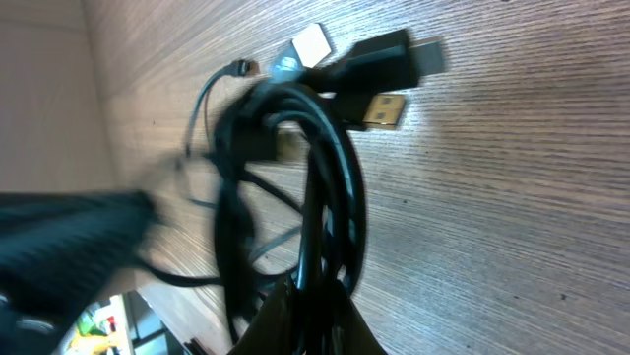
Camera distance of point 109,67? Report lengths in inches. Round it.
26
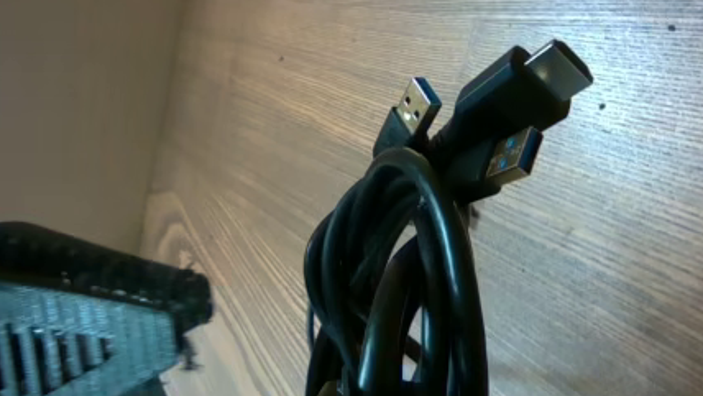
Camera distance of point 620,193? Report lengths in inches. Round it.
9
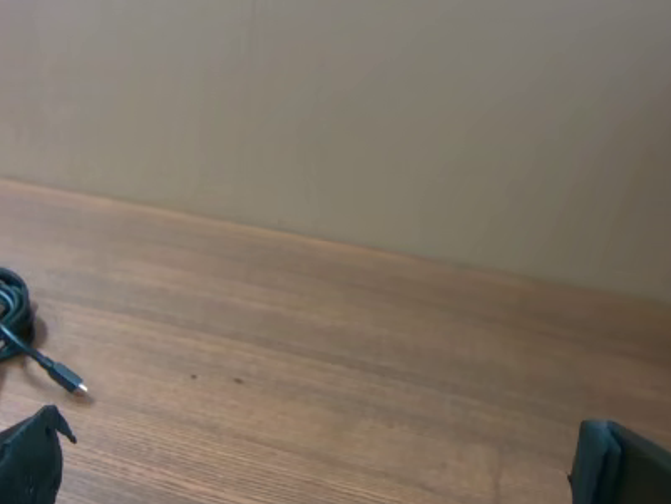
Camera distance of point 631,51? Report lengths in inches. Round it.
20
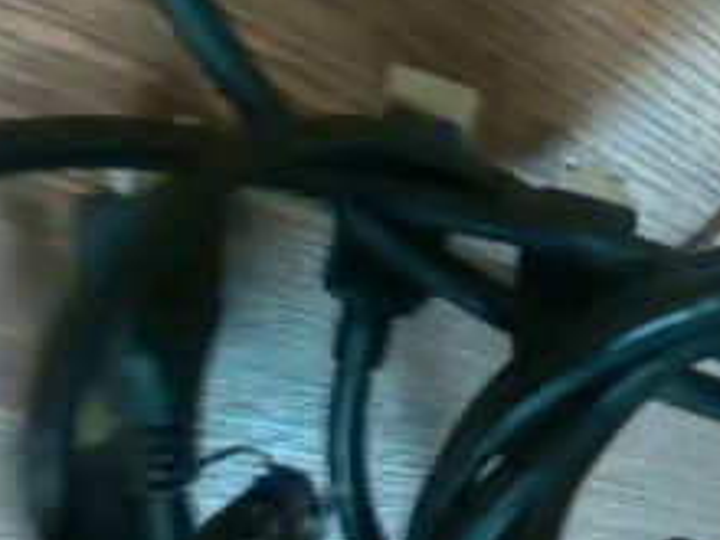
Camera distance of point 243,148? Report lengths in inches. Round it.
6
